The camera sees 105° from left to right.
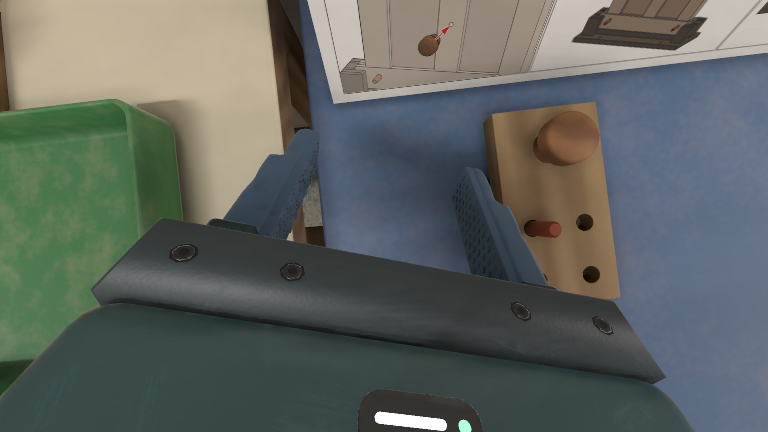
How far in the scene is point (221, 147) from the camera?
18.6cm

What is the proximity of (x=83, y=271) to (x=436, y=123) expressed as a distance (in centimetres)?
25.2

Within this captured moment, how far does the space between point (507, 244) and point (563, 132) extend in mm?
110

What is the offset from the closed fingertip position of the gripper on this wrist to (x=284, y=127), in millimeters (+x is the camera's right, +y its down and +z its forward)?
(-68, -33, 42)

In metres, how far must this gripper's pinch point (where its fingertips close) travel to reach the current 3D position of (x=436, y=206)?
0.084

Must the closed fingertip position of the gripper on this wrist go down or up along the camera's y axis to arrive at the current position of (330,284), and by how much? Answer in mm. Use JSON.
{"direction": "down", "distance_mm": 39}

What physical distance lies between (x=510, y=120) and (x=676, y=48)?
12.9 cm

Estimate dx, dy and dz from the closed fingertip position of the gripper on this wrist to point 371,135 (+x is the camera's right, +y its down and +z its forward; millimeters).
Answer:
(-13, -36, 74)

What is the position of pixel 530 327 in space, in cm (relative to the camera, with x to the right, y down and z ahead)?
(3.1, 2.4, 6.3)

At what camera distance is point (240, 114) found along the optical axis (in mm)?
186

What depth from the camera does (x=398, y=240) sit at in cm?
22.3

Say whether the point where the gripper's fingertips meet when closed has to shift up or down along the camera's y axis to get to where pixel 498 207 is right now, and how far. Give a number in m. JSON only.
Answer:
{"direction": "down", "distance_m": 0.022}

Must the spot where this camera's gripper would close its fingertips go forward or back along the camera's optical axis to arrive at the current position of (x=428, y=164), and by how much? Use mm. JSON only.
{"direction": "forward", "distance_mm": 73}

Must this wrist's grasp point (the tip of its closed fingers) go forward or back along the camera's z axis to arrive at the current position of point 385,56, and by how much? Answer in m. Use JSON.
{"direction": "forward", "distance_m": 0.042}

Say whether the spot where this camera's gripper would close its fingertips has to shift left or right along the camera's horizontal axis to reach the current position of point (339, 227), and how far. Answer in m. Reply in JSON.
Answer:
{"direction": "left", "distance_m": 0.037}

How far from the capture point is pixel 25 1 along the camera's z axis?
0.188 m

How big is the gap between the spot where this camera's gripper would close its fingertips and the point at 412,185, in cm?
7.6

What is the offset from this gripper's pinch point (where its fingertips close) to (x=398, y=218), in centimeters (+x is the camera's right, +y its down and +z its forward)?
(0.8, 2.7, 7.3)

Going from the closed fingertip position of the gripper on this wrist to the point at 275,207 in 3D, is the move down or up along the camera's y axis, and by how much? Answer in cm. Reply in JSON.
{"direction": "down", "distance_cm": 2.3}

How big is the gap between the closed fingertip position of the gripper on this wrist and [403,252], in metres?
0.091
